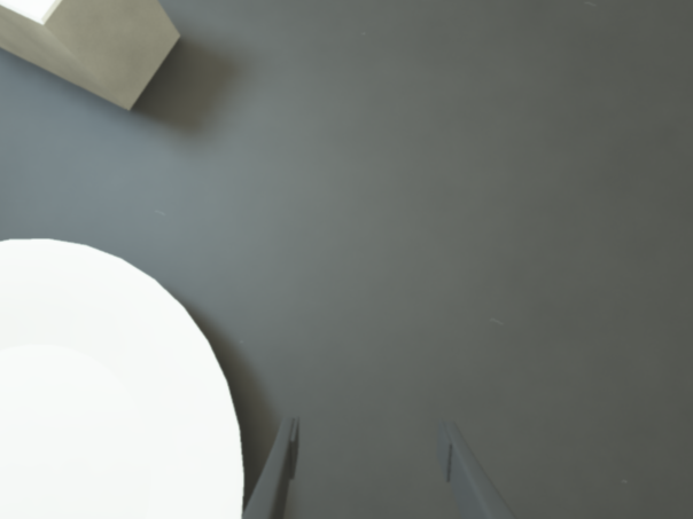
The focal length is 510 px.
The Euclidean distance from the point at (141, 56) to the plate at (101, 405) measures 18 centimeters.
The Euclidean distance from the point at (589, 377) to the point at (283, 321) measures 14 centimeters.
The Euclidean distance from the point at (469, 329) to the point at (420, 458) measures 6 centimeters.
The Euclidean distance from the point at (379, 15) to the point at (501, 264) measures 15 centimeters.
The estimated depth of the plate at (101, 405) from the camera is 24 centimeters.
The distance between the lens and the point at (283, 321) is 25 centimeters.
